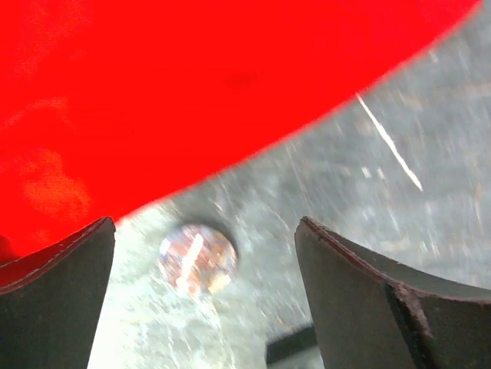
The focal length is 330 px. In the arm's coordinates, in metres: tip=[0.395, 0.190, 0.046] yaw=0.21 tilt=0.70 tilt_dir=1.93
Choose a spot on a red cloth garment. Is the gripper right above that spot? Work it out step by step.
Red cloth garment: pixel (59, 98)
Going straight down, the gripper lands at: (213, 204)
Error right in the picture ≈ -0.079 m
Error up in the picture ≈ 0.057 m
Picture right, in the arm's axes = (cos(yaw), sin(yaw)) = (cos(0.21), sin(0.21)) = (0.978, 0.208)
Picture up, in the arm's axes = (-sin(yaw), cos(yaw)) = (-0.208, 0.978)
Move = error right × picture right + error up × picture up = -0.079 × (0.978, 0.208) + 0.057 × (-0.208, 0.978) = (-0.089, 0.039) m
Goal = tip + move = (0.395, 0.190) + (-0.089, 0.039) = (0.306, 0.229) m
Distance to move = √((-0.089)² + 0.039²) = 0.097 m
Lined up (within 0.02 m)? 0.097 ≥ 0.02, so no
